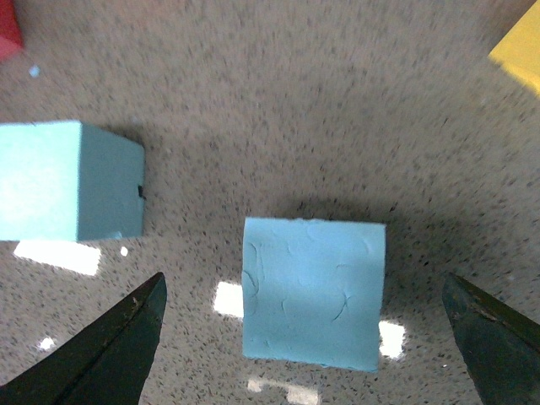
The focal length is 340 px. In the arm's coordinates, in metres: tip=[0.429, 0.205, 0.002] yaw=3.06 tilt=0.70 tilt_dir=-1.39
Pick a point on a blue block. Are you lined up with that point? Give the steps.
Blue block: at (314, 273)
Spot straight below the gripper: (308, 274)
Offset right in the image ≈ 0.002 m
Offset up in the image ≈ 0.000 m
Image right, in the arm's axes = (cos(yaw), sin(yaw)) = (cos(3.06), sin(3.06)) = (-0.997, 0.082)
Image up, in the arm's axes = (-sin(yaw), cos(yaw)) = (-0.082, -0.997)
Move = offset right · image right + offset up · image up = 0.002 · (-0.997, 0.082) + 0.000 · (-0.082, -0.997) = (-0.002, 0.000) m
New position = tip + move = (0.429, 0.205) + (-0.002, 0.000) = (0.427, 0.205) m
Distance to move = √((-0.002)² + 0.000²) = 0.002 m
Lined up (within 0.02 m)? 0.002 < 0.02, so yes
